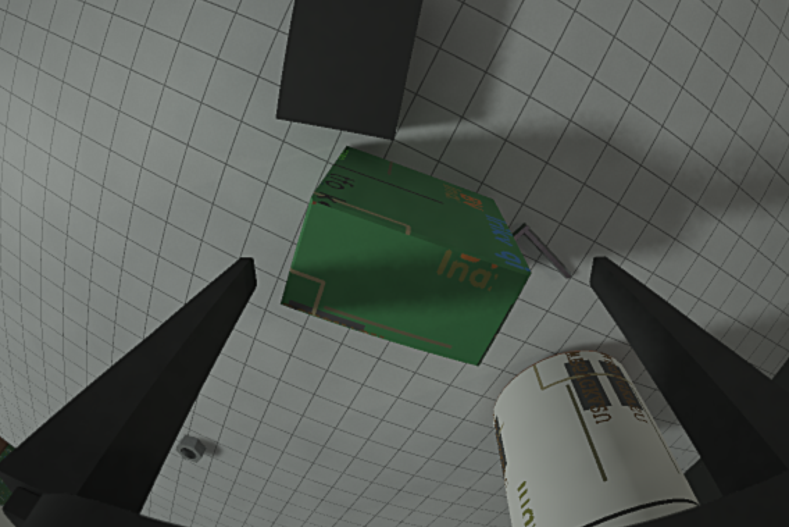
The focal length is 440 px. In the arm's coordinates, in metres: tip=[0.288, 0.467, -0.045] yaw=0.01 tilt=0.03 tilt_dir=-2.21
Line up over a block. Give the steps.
Block: pixel (349, 49)
Where the gripper would land: (423, 217)
Offset right in the image ~ -0.024 m
Offset up in the image ~ 0.065 m
Image right, in the arm's axes = (cos(yaw), sin(yaw)) = (cos(0.01), sin(0.01)) = (1.000, 0.010)
Image up, in the arm's axes = (-sin(yaw), cos(yaw)) = (-0.010, 1.000)
Move = offset right * image right + offset up * image up = -0.024 * (1.000, 0.010) + 0.065 * (-0.010, 1.000) = (-0.025, 0.065) m
New position = tip + move = (0.288, 0.467) + (-0.025, 0.065) = (0.263, 0.532) m
Distance to move = sqrt((-0.025)**2 + 0.065**2) = 0.070 m
Lined up before the move (within 0.02 m)? 0.070 >= 0.02, so no
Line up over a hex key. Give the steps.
Hex key: pixel (542, 249)
Where the gripper would land: (423, 217)
Offset right in the image ~ 0.049 m
Offset up in the image ~ -0.012 m
Image right, in the arm's axes = (cos(yaw), sin(yaw)) = (cos(0.01), sin(0.01)) = (1.000, 0.010)
Image up, in the arm's axes = (-sin(yaw), cos(yaw)) = (-0.010, 1.000)
Move = offset right * image right + offset up * image up = 0.049 * (1.000, 0.010) + (-0.012) * (-0.010, 1.000) = (0.049, -0.012) m
New position = tip + move = (0.288, 0.467) + (0.049, -0.012) = (0.337, 0.455) m
Distance to move = sqrt(0.049**2 + (-0.012)**2) = 0.050 m
Lined up before the move (within 0.02 m)? 0.050 >= 0.02, so no
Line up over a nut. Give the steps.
Nut: pixel (192, 444)
Where the gripper would land: (423, 217)
Offset right in the image ~ -0.135 m
Offset up in the image ~ -0.146 m
Image right, in the arm's axes = (cos(yaw), sin(yaw)) = (cos(0.01), sin(0.01)) = (1.000, 0.010)
Image up, in the arm's axes = (-sin(yaw), cos(yaw)) = (-0.010, 1.000)
Move = offset right * image right + offset up * image up = -0.135 * (1.000, 0.010) + (-0.146) * (-0.010, 1.000) = (-0.134, -0.147) m
New position = tip + move = (0.288, 0.467) + (-0.134, -0.147) = (0.154, 0.320) m
Distance to move = sqrt((-0.134)**2 + (-0.147)**2) = 0.199 m
Lined up before the move (within 0.02 m)? 0.199 >= 0.02, so no
